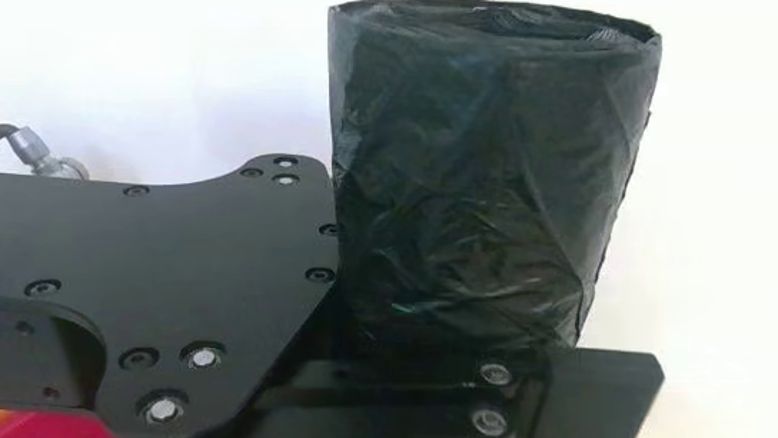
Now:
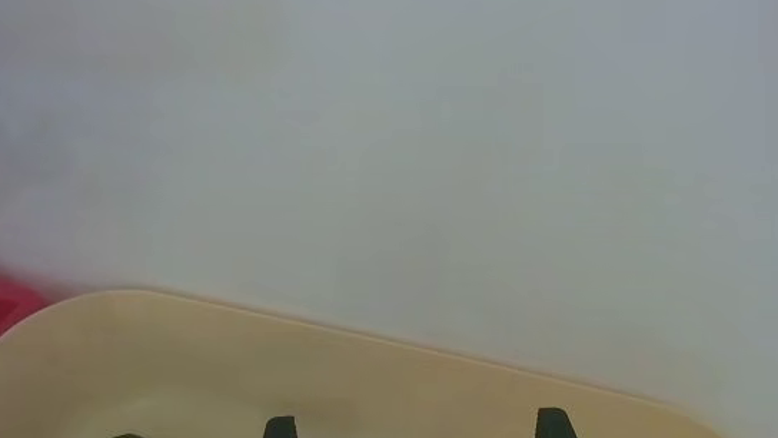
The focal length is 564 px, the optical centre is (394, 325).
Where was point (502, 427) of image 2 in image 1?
out of view
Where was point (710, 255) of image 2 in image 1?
out of view
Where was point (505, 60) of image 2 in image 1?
out of view
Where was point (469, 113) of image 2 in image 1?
out of view
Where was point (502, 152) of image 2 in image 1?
out of view
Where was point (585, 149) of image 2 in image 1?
out of view
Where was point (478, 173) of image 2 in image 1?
out of view
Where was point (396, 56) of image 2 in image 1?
out of view
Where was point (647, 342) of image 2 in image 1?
out of view
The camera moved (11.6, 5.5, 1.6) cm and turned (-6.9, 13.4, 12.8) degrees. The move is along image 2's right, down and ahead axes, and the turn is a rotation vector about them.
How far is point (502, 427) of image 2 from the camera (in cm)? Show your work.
Match in image 1: out of view, so can't triangulate
Estimated depth ≈ 28.6 cm
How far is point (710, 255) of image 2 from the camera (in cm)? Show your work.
Match in image 1: out of view, so can't triangulate
Estimated depth ≈ 20.9 cm
